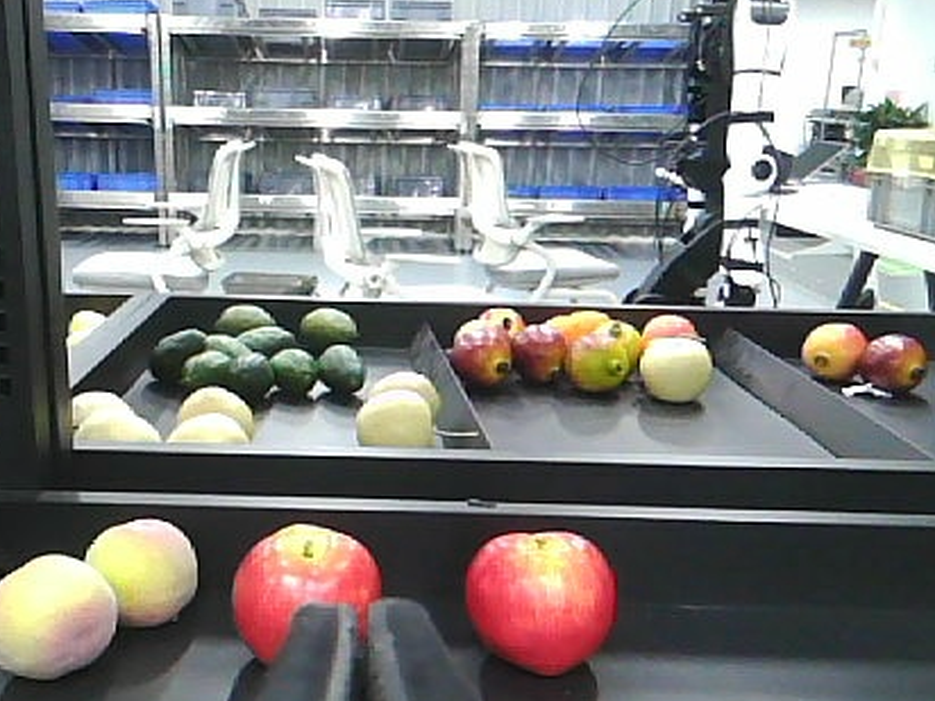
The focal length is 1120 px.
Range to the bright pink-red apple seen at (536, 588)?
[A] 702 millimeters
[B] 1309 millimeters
A
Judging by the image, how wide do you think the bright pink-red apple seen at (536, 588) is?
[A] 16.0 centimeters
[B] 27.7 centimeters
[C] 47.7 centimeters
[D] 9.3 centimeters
D
